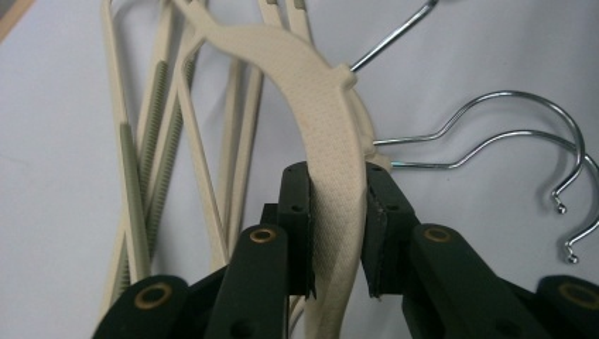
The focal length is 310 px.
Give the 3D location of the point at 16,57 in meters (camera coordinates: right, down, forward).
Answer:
(-0.240, -0.095, 0.259)

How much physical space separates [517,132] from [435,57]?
0.05 meters

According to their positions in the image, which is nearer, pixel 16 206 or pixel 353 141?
pixel 353 141

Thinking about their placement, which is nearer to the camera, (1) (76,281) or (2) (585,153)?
(2) (585,153)

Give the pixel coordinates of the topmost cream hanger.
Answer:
(321,127)

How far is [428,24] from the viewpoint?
154 millimetres

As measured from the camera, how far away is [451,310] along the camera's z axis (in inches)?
1.97

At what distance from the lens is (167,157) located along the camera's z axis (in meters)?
0.17

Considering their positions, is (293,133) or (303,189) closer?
(303,189)

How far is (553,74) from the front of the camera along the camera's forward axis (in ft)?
0.42

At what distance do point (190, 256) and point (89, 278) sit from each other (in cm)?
6.1

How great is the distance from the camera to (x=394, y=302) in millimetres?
116

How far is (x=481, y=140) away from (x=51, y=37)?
0.33 metres

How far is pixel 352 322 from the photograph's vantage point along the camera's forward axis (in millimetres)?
118

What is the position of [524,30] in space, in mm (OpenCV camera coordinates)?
(103, -63, 138)

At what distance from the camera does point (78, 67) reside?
0.751 feet

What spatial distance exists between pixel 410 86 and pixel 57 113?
0.778 feet

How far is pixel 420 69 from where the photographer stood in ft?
0.48
